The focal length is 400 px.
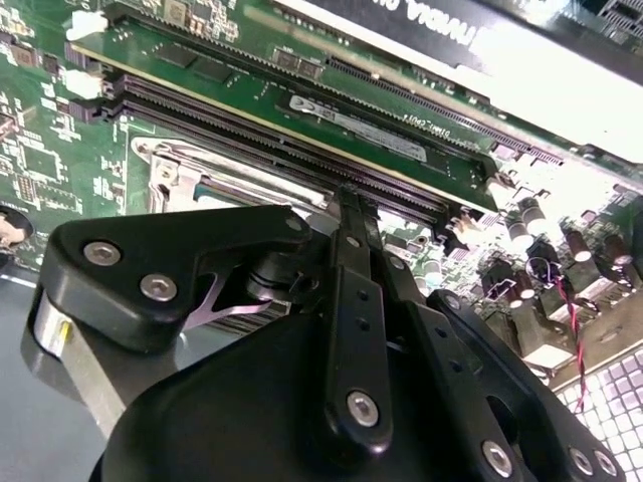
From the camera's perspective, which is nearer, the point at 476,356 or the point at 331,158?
the point at 476,356

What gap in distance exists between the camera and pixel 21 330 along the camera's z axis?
213mm

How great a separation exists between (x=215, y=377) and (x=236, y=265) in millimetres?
38

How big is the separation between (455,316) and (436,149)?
6.1 cm

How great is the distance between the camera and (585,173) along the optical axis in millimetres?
148

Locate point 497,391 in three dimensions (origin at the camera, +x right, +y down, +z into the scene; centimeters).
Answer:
(4.4, 3.7, 9.7)

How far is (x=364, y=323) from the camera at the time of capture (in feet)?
0.270

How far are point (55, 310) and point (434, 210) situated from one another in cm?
13.7

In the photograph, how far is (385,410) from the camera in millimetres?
64

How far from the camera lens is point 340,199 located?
5.81 inches

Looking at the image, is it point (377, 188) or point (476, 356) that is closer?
point (476, 356)

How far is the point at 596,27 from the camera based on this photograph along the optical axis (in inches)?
4.33

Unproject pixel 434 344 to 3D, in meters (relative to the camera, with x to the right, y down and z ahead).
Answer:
(0.025, 0.023, 0.085)

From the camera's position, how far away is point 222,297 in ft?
0.337

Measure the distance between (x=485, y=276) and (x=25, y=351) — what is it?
0.576 feet

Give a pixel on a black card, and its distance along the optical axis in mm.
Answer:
(563, 60), 61 mm

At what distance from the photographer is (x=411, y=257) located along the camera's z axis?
7.36 inches

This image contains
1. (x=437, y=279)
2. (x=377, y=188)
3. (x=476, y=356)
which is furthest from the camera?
(x=437, y=279)
